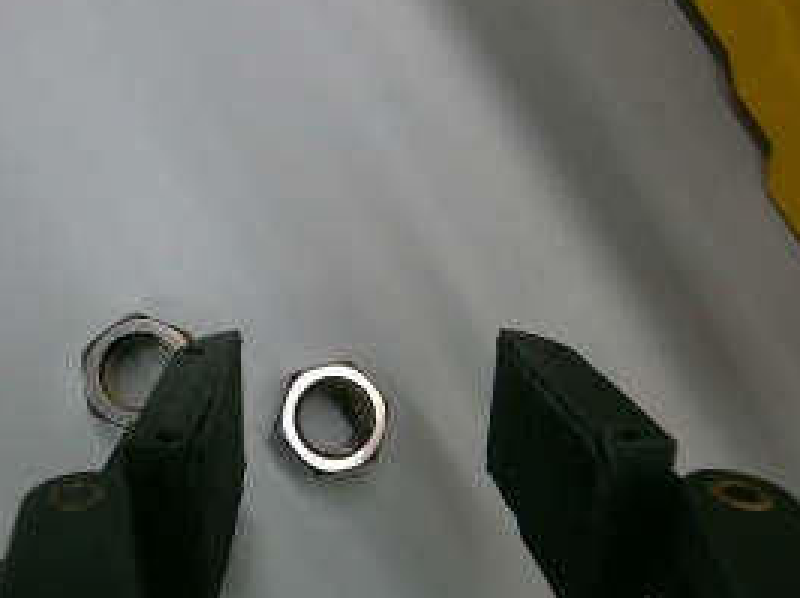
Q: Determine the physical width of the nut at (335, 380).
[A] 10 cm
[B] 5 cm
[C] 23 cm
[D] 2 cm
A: [D]
